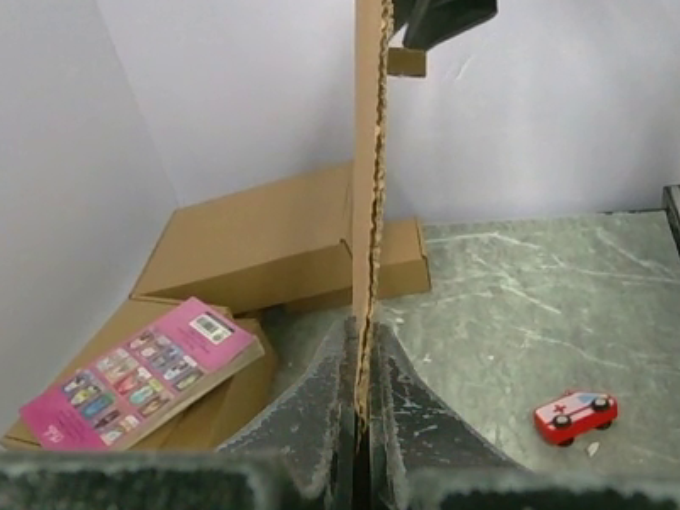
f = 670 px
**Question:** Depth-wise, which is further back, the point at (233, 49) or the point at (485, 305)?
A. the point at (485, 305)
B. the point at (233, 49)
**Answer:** B. the point at (233, 49)

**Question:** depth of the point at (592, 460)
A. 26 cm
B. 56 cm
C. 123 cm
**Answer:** B. 56 cm

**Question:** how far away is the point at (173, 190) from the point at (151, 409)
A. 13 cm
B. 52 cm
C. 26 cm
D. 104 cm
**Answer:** B. 52 cm

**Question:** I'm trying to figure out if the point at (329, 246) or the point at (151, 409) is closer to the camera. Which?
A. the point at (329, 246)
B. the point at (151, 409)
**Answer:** B. the point at (151, 409)

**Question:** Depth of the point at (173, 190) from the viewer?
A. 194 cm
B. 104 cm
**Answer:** B. 104 cm

